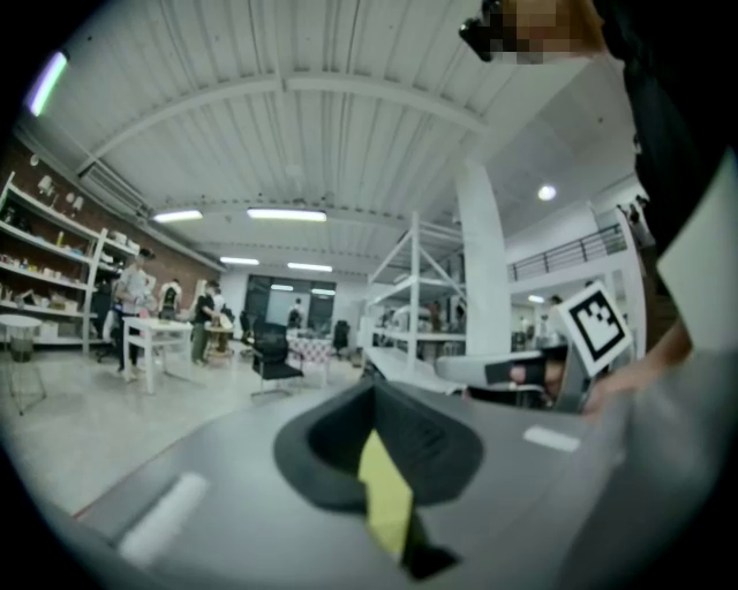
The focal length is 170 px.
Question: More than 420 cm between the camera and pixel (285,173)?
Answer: no

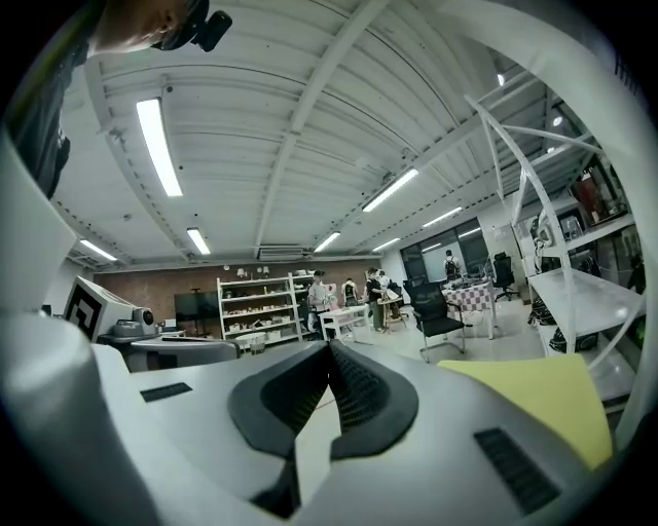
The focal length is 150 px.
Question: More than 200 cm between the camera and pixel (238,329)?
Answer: yes

